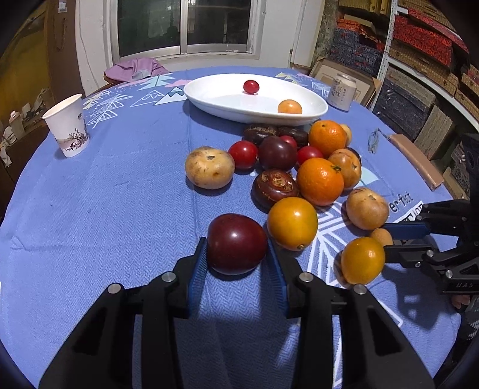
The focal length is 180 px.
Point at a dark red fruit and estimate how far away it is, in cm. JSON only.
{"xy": [236, 244], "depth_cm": 9.9}
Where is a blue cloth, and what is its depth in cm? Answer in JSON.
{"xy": [105, 209], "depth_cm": 14.2}
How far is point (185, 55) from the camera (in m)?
1.013
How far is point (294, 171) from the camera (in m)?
0.194
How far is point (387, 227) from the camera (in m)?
0.129
